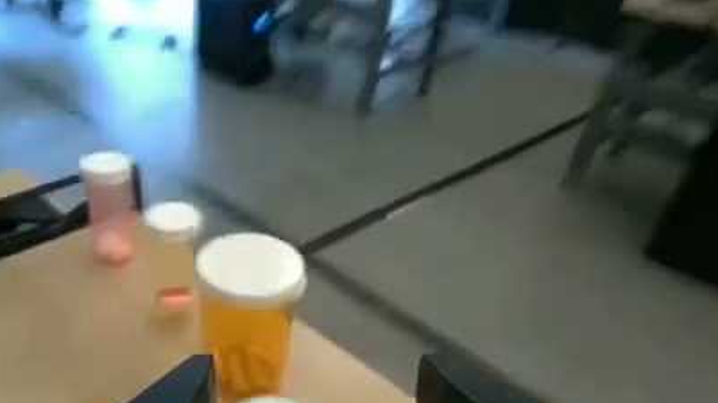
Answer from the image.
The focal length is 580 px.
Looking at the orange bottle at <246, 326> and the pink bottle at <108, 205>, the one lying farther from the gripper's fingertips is the pink bottle.
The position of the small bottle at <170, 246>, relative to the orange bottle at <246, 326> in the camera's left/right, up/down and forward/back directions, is 37 mm to the left, 35 mm up and 36 mm forward.
